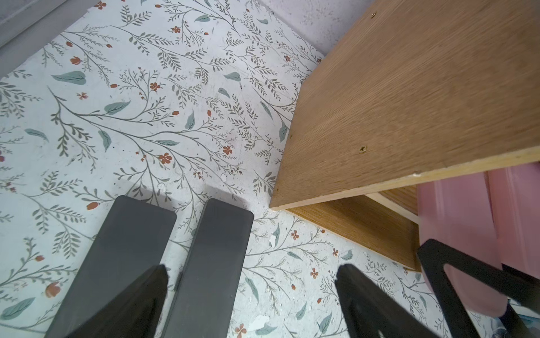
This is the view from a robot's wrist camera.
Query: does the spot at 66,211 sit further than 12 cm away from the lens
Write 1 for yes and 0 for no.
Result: 1
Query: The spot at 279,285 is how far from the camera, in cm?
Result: It's about 26.8 cm away.
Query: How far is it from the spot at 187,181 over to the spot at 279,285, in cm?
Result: About 18.9 cm apart.
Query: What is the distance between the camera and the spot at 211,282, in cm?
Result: 21.6 cm or so.
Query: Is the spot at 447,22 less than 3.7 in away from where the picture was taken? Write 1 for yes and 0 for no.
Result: 0
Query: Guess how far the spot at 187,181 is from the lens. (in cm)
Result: Somewhere near 26.0 cm.
